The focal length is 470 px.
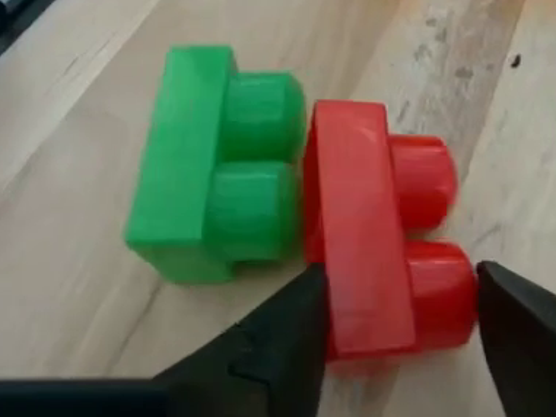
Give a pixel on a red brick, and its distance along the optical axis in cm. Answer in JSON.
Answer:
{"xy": [375, 248], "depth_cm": 9.9}

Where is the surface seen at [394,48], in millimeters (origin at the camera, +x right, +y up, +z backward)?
(42, 58, -166)

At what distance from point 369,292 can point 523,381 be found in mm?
33

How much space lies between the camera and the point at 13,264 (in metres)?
0.155

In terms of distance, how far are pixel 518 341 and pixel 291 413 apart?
0.132 feet

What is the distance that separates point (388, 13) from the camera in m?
0.174

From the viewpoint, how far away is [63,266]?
151 millimetres

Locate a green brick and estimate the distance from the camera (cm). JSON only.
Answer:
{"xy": [215, 161], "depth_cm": 11.7}

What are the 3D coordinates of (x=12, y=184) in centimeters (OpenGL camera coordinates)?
(-8.5, 0.8, -16.9)

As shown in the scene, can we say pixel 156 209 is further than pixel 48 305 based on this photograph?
No

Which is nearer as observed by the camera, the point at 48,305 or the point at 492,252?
the point at 492,252

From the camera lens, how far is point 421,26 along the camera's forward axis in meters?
0.169

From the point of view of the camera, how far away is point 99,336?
13.9cm

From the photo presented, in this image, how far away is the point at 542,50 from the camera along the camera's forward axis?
0.504 ft

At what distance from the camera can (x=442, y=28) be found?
0.166m

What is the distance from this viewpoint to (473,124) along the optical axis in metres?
0.145

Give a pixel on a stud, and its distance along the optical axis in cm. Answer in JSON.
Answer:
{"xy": [454, 293], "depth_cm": 9.8}

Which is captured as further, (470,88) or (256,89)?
(470,88)

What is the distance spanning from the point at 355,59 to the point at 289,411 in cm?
13.1
